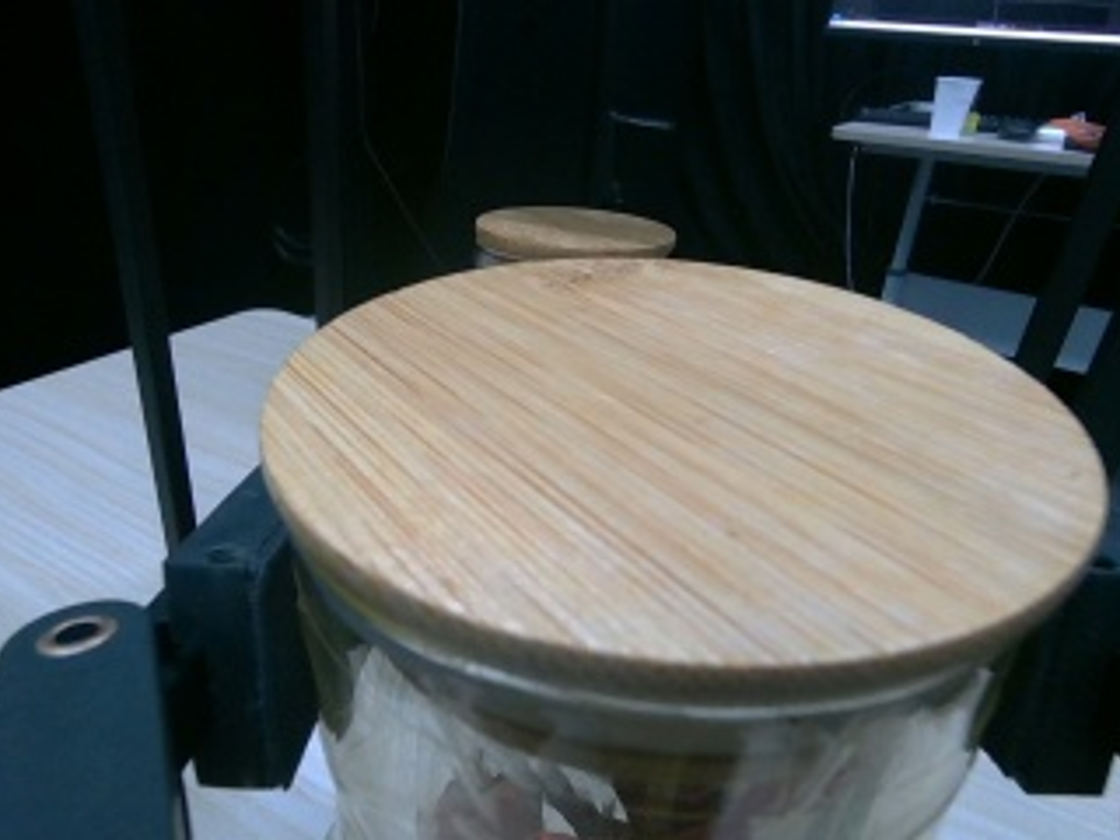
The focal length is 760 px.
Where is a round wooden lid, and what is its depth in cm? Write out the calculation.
Pixel: (663, 481)
Edge pixels: (267, 481), (1104, 481)
Size in pixels = 1104 - 267 = 837 px
Actual size ~ 7.1 cm
Distance from the camera = focal length * actual size / size in pixels = 760 * 7.1 / 837 = 6.4 cm
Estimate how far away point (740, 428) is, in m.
0.071
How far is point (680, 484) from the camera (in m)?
0.063
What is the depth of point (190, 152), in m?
1.399
